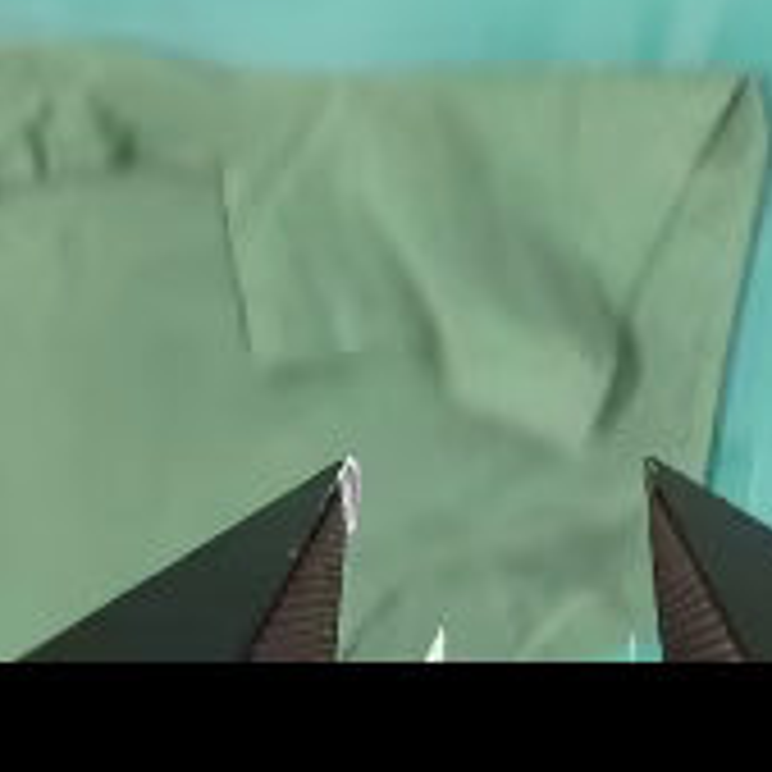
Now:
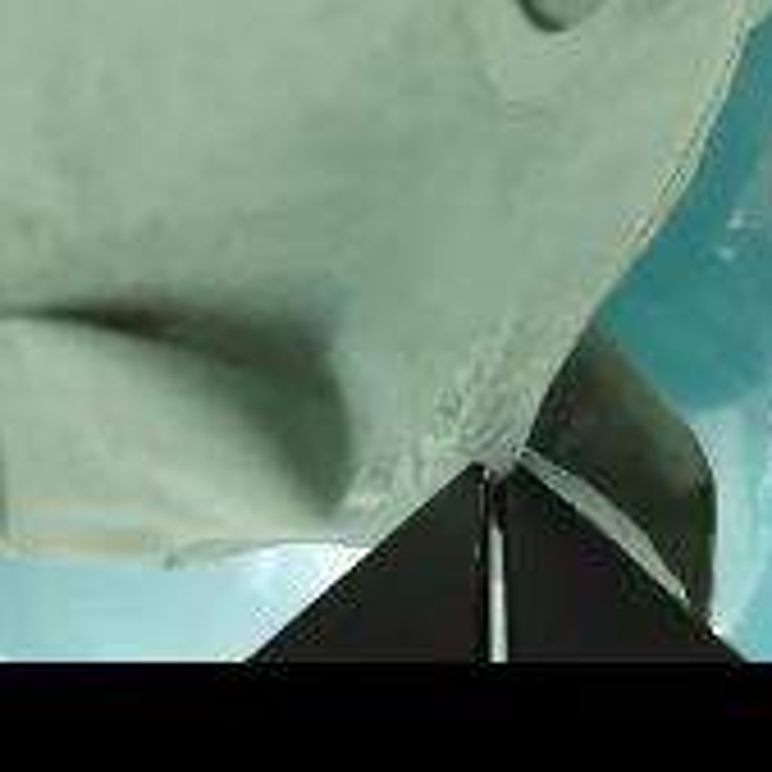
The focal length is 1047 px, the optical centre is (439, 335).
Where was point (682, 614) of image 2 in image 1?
on the gripper
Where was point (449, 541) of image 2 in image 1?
on the gripper
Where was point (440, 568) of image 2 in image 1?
on the gripper
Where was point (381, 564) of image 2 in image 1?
on the gripper
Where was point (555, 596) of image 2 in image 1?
on the gripper
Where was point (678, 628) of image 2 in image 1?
on the gripper
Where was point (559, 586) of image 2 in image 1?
on the gripper
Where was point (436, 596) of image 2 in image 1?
on the gripper
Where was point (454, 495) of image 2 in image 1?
on the gripper
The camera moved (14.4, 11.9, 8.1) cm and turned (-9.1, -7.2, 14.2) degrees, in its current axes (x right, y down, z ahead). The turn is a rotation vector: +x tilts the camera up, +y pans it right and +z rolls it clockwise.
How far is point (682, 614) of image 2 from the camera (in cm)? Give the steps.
In image 1: it moves with the camera, so can't triangulate
Depth ≈ 11.6 cm
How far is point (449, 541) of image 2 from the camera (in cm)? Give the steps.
In image 1: it moves with the camera, so can't triangulate
Depth ≈ 13.5 cm
